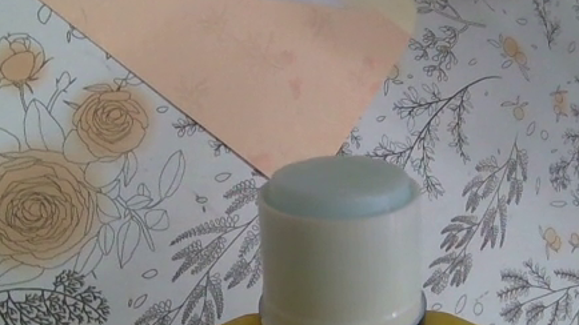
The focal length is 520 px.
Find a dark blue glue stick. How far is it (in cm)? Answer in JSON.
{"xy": [342, 303], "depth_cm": 6.3}
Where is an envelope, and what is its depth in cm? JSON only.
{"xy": [279, 69], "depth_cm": 23.9}
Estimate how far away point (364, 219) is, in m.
0.061
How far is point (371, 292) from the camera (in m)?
0.063
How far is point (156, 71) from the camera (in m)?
0.214
